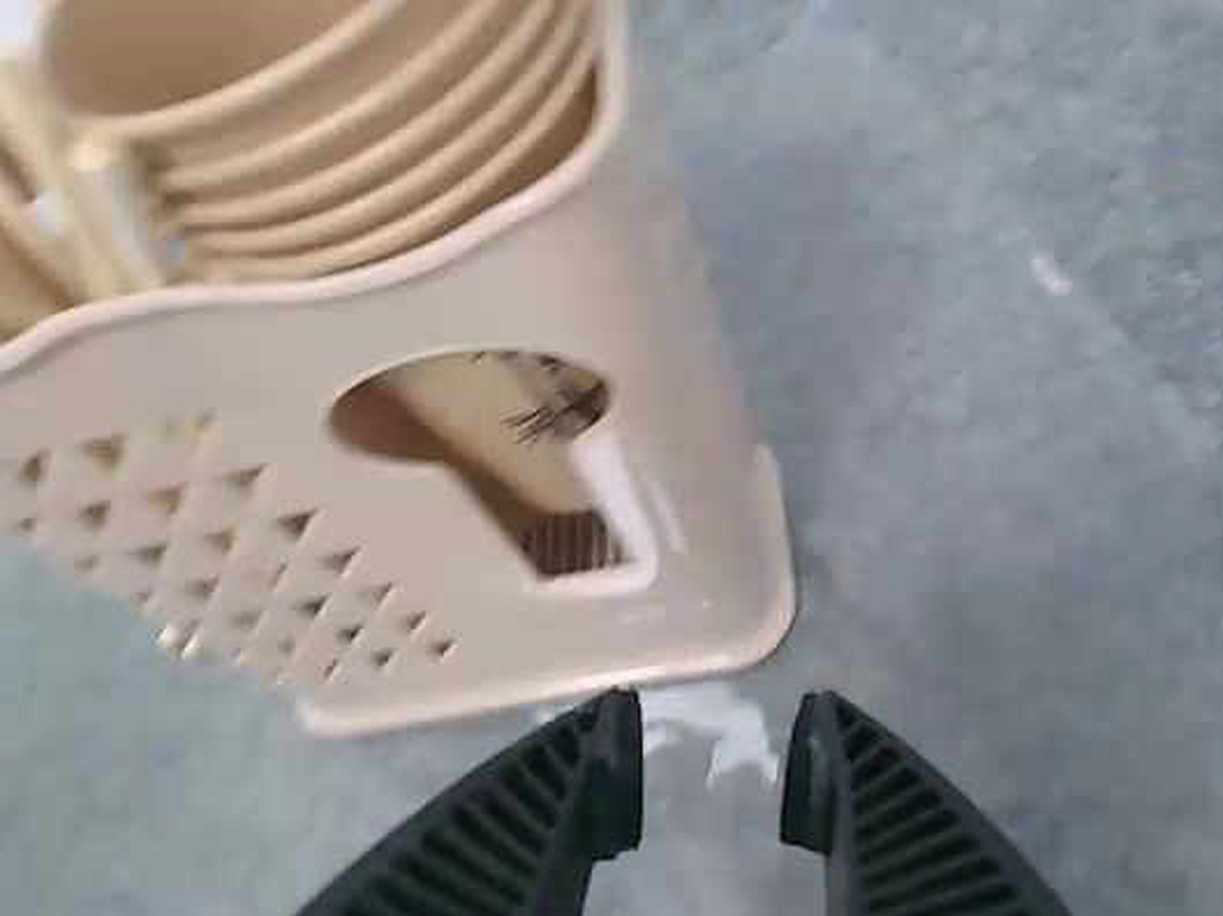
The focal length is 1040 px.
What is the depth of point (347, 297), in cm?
14.8
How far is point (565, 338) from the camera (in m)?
0.164
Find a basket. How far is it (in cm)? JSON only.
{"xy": [498, 581], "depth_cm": 22.4}
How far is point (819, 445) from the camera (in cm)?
30.9
